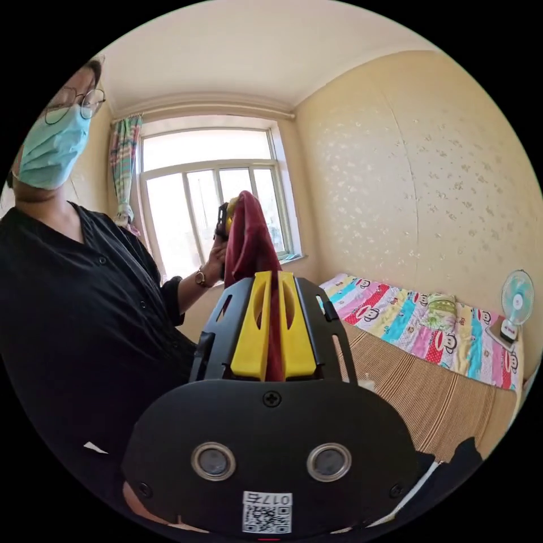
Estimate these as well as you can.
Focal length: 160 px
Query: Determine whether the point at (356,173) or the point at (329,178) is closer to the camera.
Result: point at (356,173)
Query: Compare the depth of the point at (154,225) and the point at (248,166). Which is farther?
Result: point at (248,166)
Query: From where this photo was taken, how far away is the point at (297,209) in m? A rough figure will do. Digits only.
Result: 1.9
